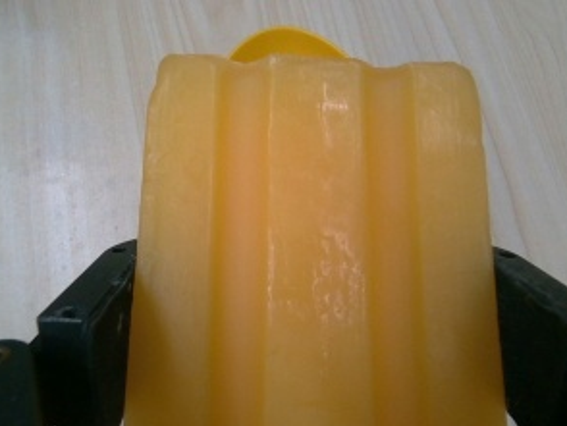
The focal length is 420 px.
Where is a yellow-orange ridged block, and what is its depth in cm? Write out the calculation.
Position in the image: (317, 347)
Edges: (139, 259), (490, 259)
Apparent span = 490 − 139 = 351 px
Physical span ≈ 6.5 cm
Distance from the camera = focal length × physical span ÷ apparent span = 420 × 6.5 ÷ 351 = 7.8 cm
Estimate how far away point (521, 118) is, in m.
0.225
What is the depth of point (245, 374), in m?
0.073
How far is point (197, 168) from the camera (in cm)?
7.8
